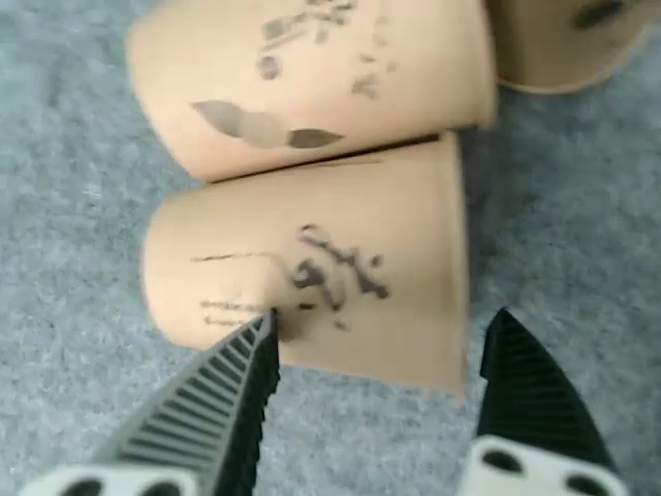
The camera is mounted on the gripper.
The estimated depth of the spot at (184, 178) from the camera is 7.5 in.
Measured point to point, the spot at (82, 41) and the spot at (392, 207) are 5.9 in apart.
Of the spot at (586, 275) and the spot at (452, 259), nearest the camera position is the spot at (452, 259).
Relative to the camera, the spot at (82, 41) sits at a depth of 7.5 in.
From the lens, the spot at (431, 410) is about 7.1 in away.
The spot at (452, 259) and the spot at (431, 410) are 3.4 in apart.
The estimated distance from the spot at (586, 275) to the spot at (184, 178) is 5.9 in.
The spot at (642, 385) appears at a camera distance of 6.2 in.
